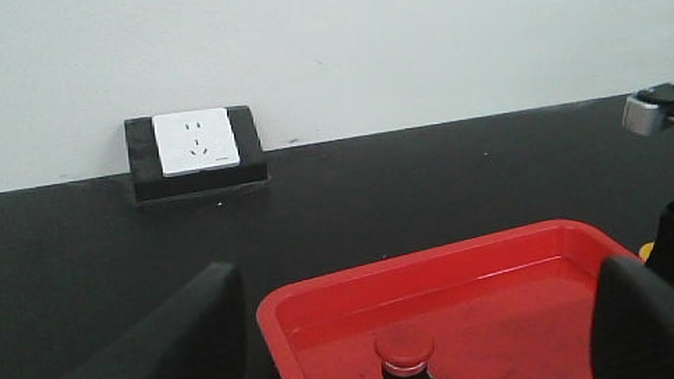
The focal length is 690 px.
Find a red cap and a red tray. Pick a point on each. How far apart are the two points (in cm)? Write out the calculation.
Red cap: at (403, 344), depth ~ 43.4 cm
Red tray: at (504, 300), depth ~ 60.9 cm
Offset in the image plane ~ 8.6 cm
Depth offset = 60.9 - 43.4 = 17.5 cm
Straight-line distance = sqrt(offset in the image plane**2 + depth offset**2) = sqrt(8.6**2 + 17.5**2) = 19.5 cm
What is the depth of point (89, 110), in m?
0.809
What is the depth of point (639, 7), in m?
1.114
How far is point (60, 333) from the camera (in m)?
0.565
